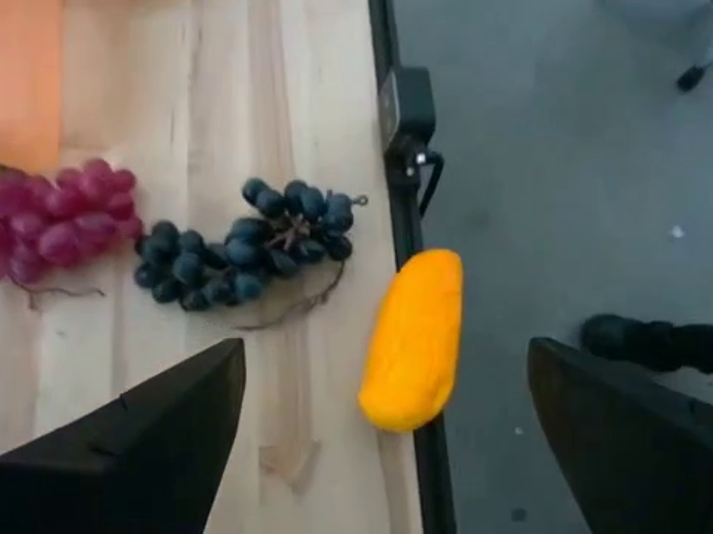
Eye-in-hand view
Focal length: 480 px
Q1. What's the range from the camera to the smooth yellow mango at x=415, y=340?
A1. approximately 27.3 centimetres

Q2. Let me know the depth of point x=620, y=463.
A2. approximately 7.8 centimetres

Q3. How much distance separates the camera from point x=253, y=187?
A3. approximately 29.7 centimetres

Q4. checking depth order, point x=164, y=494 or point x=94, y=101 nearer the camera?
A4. point x=164, y=494

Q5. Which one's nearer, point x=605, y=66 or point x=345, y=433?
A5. point x=345, y=433

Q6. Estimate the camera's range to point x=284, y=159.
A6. approximately 34.4 centimetres

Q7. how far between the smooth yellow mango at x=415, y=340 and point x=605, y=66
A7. approximately 148.7 centimetres

